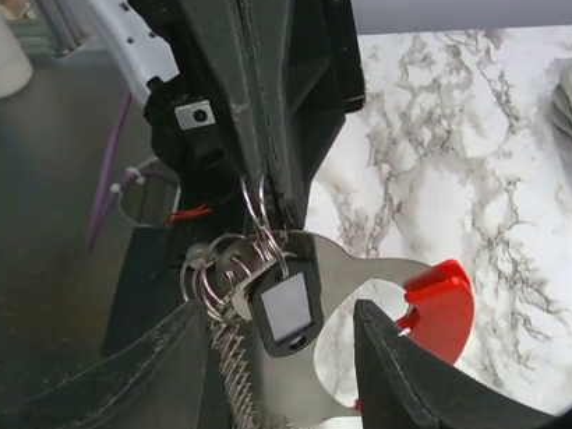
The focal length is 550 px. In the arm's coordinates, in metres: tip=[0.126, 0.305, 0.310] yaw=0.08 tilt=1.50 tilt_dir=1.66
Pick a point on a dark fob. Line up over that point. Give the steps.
Dark fob: pixel (286, 305)
Spot straight below the gripper: (281, 326)
Offset right in the image ≈ 0.002 m
Offset up in the image ≈ 0.005 m
Image right, in the arm's axes = (cos(yaw), sin(yaw)) = (cos(0.08), sin(0.08)) = (0.997, 0.080)
Image up, in the arm's axes = (-sin(yaw), cos(yaw)) = (-0.080, 0.997)
Move = offset right · image right + offset up · image up = 0.002 · (0.997, 0.080) + 0.005 · (-0.080, 0.997) = (0.002, 0.005) m
Target = tip + move = (0.126, 0.305) + (0.002, 0.005) = (0.128, 0.310) m
Distance to move = √(0.002² + 0.005²) = 0.005 m
Lined up before the move (within 0.02 m)? 0.005 < 0.02, so yes
